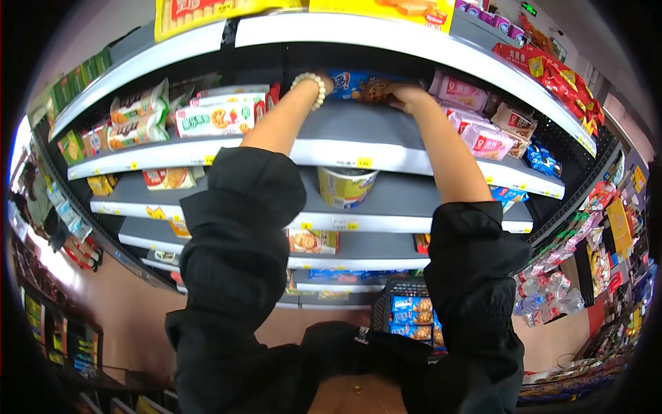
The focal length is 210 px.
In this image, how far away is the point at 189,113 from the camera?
291 mm

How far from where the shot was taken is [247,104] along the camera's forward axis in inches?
11.42

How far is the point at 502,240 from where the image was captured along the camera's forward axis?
0.163 m

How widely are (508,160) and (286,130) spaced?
498mm

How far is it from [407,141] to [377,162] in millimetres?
71

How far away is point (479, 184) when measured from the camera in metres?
0.225

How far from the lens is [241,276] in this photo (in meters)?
0.157

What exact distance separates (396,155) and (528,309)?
2210 millimetres

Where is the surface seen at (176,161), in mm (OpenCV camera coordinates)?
(-316, -97, 327)

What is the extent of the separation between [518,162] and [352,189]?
440 mm

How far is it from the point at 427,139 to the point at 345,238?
0.451m

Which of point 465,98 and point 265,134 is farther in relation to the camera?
point 465,98

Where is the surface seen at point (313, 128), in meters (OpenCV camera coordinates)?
(-0.041, -0.143, 0.352)

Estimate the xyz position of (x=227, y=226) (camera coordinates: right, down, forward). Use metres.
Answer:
(-0.094, 0.014, 0.167)

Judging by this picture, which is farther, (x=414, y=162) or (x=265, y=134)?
(x=414, y=162)

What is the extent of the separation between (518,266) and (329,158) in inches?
12.16

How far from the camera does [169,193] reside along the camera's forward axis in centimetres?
50.1

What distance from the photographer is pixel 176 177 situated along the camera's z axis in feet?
1.557

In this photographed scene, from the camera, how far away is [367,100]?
44.2 cm

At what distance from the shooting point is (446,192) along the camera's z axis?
264 millimetres
